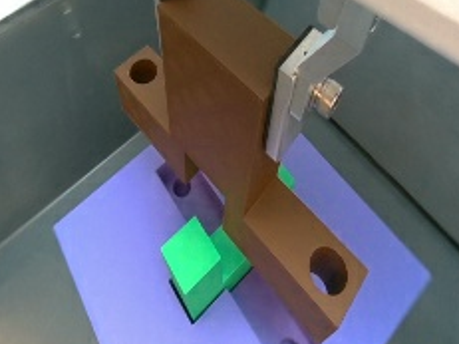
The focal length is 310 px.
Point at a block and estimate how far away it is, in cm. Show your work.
Position in the image: (193, 263)
Endpoints: (177, 234), (212, 299)
Size in pixels = sqrt((212 - 177)**2 + (299 - 234)**2) = 74 px
Actual size ~ 5.3 cm
Depth = focal length * actual size / size in pixels = 310 * 5.3 / 74 = 22.2 cm
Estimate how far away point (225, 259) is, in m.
0.251
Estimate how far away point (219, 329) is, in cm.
23.8
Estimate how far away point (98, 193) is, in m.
0.294
